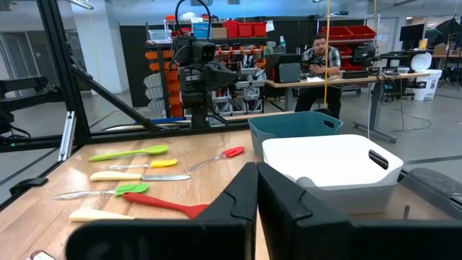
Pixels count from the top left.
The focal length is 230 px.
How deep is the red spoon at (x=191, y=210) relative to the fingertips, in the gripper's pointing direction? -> Approx. 22.0 cm.
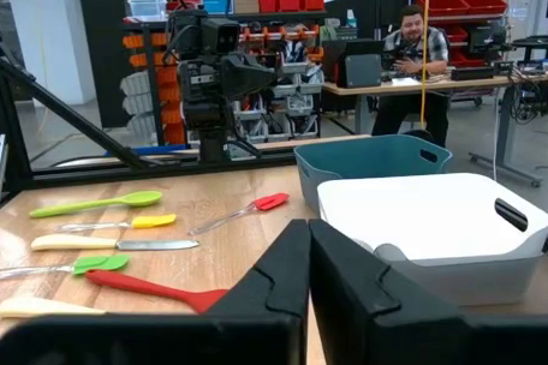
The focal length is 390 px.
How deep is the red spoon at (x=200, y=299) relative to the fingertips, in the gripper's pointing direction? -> Approx. 22.0 cm.
